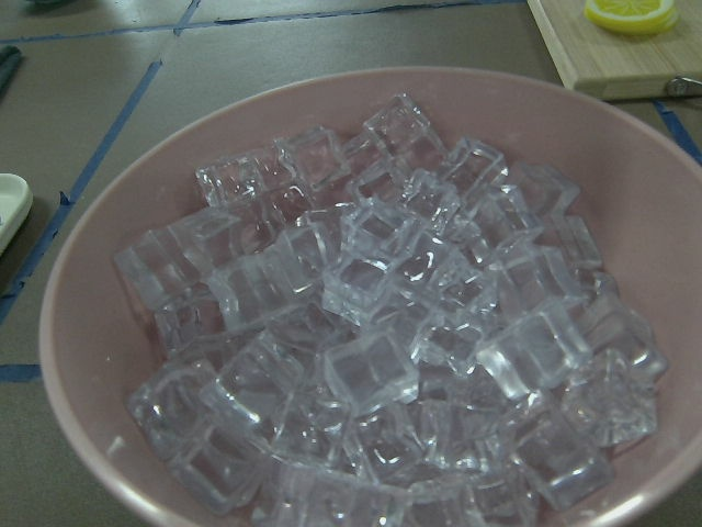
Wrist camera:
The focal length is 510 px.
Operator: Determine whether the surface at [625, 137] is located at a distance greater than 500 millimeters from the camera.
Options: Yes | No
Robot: No
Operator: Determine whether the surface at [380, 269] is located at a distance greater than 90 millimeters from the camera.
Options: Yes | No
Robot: Yes
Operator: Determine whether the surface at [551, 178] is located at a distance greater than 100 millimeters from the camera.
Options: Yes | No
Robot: Yes
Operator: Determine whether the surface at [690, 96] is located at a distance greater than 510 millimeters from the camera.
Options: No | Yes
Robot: No
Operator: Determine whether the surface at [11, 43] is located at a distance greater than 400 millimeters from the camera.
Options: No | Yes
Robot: Yes
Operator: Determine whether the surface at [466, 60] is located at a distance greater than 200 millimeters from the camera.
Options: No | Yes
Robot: Yes
